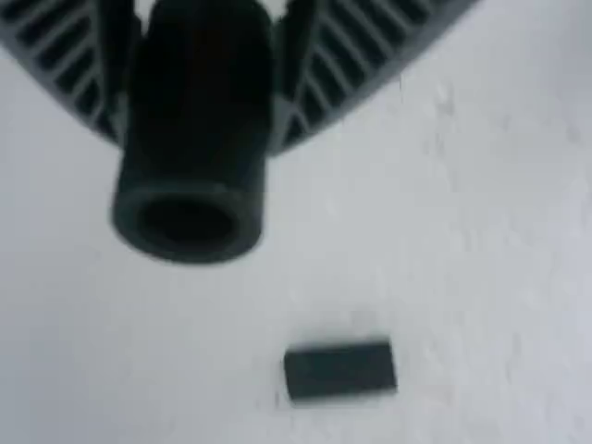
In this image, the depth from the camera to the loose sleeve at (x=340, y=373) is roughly 25.8 cm.
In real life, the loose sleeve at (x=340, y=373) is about 6.8 cm long.
